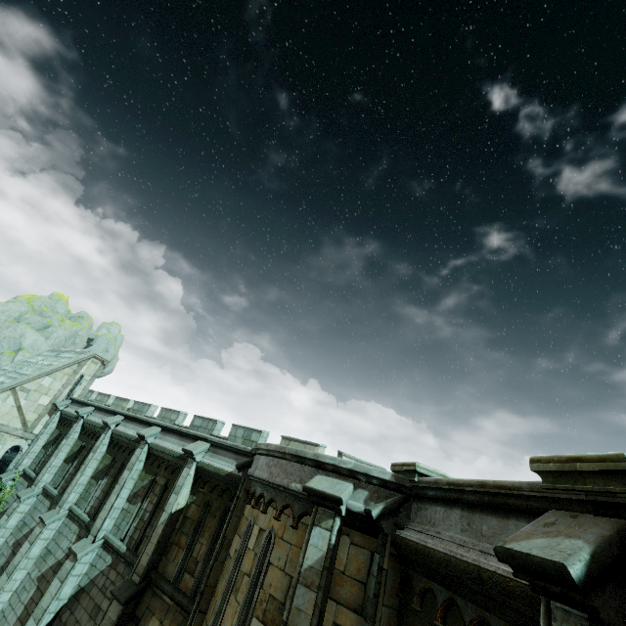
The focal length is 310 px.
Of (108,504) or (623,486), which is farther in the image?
(108,504)

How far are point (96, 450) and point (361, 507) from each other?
15.9 metres

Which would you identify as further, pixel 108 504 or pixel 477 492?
pixel 108 504

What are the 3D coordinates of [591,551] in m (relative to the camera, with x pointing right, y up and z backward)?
(2.14, -1.84, -2.41)

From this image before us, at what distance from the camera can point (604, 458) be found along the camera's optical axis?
2.79 m

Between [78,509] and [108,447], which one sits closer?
[78,509]

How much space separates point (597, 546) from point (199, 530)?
11.8 metres

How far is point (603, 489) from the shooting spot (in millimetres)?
2760

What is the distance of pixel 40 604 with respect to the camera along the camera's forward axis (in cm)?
1135

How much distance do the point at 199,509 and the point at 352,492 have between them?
319 inches

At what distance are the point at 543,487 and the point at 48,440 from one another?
85.5 ft

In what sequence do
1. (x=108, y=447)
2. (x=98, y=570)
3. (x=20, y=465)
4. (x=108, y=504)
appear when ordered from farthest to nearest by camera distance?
(x=20, y=465)
(x=108, y=447)
(x=108, y=504)
(x=98, y=570)

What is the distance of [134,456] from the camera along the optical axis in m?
14.1

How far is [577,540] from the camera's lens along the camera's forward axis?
102 inches

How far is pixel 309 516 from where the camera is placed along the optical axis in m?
6.47

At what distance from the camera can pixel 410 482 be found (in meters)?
5.73

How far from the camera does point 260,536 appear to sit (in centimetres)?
702

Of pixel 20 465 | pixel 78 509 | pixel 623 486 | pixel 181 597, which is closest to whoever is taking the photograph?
pixel 623 486

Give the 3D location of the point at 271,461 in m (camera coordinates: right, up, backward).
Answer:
(-1.04, -3.71, -7.83)

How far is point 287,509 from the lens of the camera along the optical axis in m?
6.90

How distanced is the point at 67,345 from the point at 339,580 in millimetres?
47264

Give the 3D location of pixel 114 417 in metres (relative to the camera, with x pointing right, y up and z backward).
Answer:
(-10.68, -5.62, -16.88)

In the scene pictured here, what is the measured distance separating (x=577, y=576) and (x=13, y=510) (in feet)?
76.8
